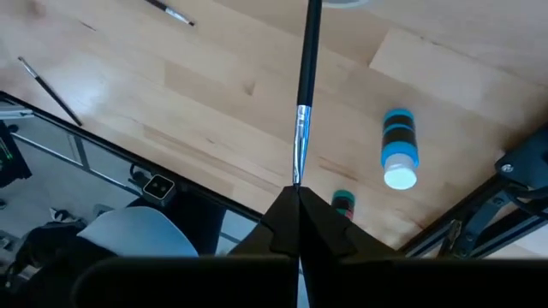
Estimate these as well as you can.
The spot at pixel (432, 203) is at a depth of 0.376 m.
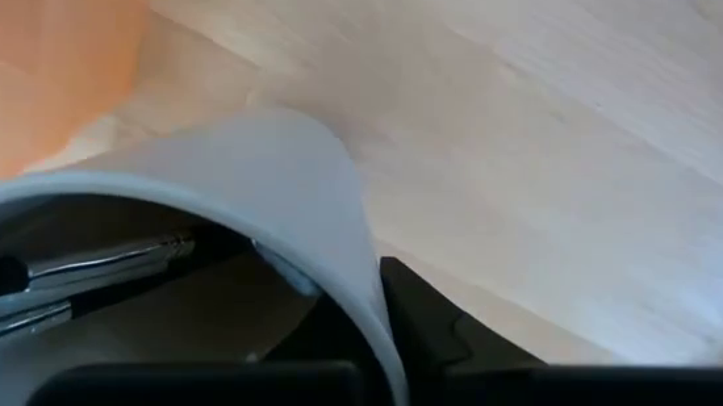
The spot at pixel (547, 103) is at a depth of 0.179 m.
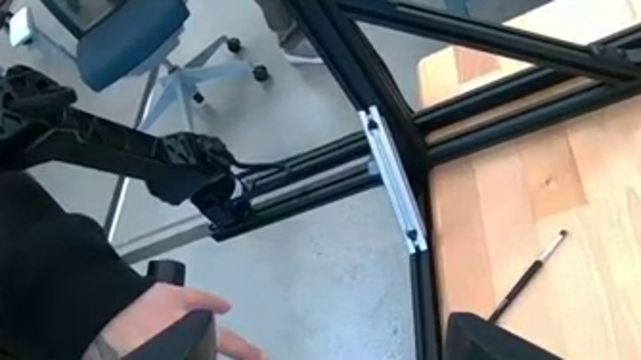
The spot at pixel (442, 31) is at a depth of 0.580 m.
